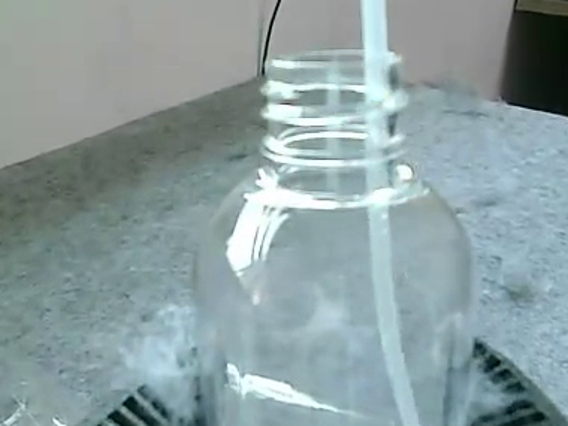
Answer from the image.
Given point (108,202) and point (186,262), the farther one from the lens is point (108,202).
Of point (552,102) and point (27,147), the one nearer the lens is point (27,147).
From the look of it, point (56,100) is 54.4 centimeters from the camera.
